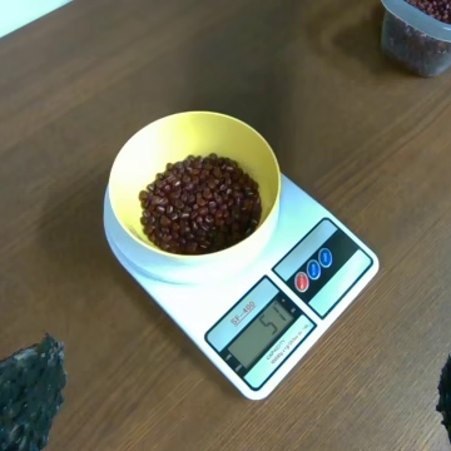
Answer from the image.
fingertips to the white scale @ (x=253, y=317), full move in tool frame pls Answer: Left 3 mm, down 125 mm and forward 176 mm
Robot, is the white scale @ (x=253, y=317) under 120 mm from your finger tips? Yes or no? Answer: No
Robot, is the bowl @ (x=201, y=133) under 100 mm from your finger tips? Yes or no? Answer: No
